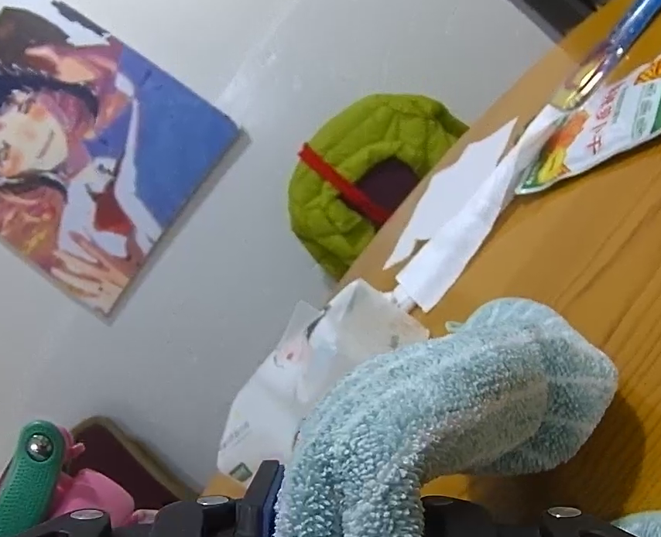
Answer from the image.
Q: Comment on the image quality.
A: Somewhat soft and grainy, adequately lit
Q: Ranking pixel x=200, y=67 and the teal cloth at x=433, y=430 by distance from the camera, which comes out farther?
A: pixel x=200, y=67
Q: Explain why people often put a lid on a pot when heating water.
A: A lid traps heat and steam, so the water boils faster.
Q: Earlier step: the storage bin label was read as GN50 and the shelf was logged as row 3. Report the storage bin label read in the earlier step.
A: GN50
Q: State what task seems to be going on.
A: Handling a cloth at a table
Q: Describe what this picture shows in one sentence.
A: A tilted view shows a gripper by a light blue terry cloth on a wooden table, with packets, white tissue, a green quilted item and a painting on the wall nearby.
